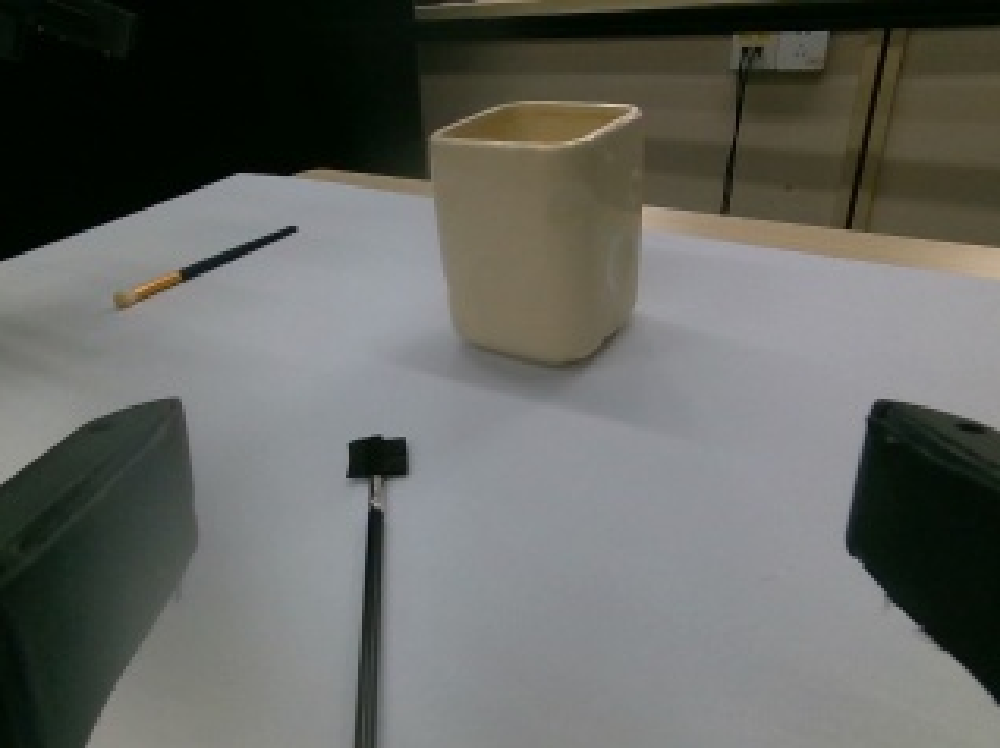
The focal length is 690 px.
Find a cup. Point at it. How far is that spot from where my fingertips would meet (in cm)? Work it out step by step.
Where the fingertips would meet: pixel (511, 414), depth ≈ 11.2 cm
Cup: pixel (542, 224), depth ≈ 29.5 cm
Ahead = object depth - fingertip depth = 29.5 - 11.2 = 18.3 cm
Right of the fingertips ≈ 2.8 cm
Down from the fingertips ≈ -7.1 cm
Straight-line distance = √(ahead² + right² + down²) = √(18.3² + 2.8² + (-7.1)²) = 19.8 cm
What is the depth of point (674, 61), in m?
1.423
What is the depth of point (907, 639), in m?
0.196
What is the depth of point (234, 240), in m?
0.558
